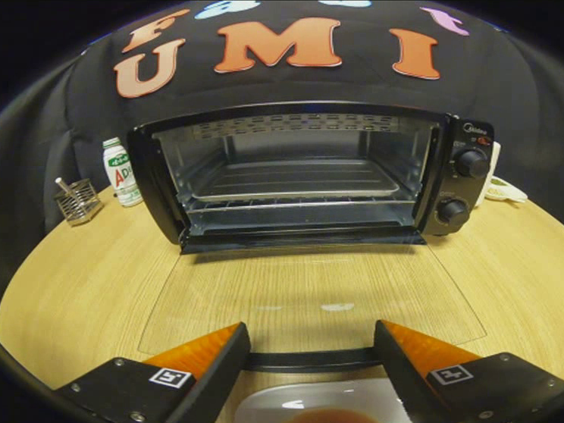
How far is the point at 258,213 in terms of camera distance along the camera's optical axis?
305 millimetres

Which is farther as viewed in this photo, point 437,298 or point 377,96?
point 377,96

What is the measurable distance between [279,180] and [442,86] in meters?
0.829

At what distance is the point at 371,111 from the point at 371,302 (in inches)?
8.54

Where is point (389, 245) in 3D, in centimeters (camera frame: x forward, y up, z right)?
(30.3, -4.9, 14.2)

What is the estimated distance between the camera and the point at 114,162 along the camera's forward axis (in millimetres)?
482

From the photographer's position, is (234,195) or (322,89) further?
(322,89)

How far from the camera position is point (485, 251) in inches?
10.59

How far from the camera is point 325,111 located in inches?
8.18

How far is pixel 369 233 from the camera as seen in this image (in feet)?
0.925

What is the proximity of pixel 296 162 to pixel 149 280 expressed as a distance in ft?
1.099

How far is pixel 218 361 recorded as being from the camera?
0.095m

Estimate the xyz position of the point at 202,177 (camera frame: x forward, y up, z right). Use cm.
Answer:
(34.2, 5.8, -11.5)

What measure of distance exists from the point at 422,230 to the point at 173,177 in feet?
1.004

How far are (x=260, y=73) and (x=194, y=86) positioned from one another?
0.248m

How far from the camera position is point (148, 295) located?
0.262 m

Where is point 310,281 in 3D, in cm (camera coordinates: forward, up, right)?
(26.2, -8.9, 3.1)

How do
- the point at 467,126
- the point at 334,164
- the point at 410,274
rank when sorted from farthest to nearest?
1. the point at 334,164
2. the point at 410,274
3. the point at 467,126

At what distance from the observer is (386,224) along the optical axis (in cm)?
28.5

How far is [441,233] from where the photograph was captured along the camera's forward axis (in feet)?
0.907

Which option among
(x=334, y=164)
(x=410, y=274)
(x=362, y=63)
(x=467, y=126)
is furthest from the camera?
(x=362, y=63)

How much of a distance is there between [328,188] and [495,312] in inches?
10.70

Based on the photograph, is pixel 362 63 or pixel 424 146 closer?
pixel 424 146
